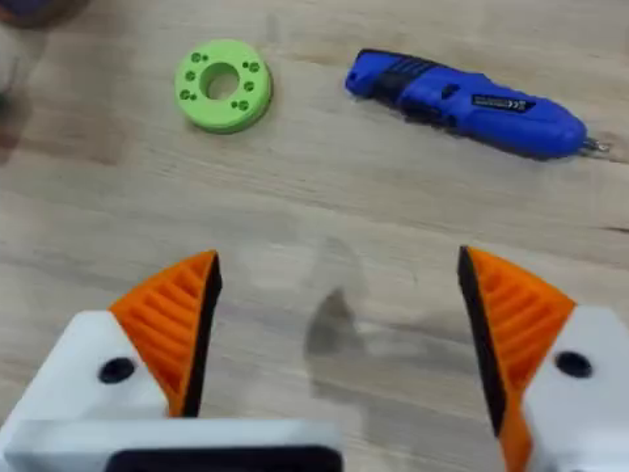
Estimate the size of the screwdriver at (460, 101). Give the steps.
Physical span ≈ 23.5 cm
Edge pixels: (352, 67), (608, 148)
Span in pixels = √((608 - 352)² + (148 - 67)²) = 269 px
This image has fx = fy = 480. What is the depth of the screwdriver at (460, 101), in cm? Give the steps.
Depth = focal length × physical span / span in pixels = 480 × 23.5 / 269 = 41.9 cm
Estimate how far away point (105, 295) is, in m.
0.44
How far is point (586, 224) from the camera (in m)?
0.41
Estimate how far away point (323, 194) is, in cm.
43.6
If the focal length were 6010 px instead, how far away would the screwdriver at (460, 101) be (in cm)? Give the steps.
Depth = focal length × physical span / span in pixels = 6010 × 23.5 / 269 = 525.0 cm
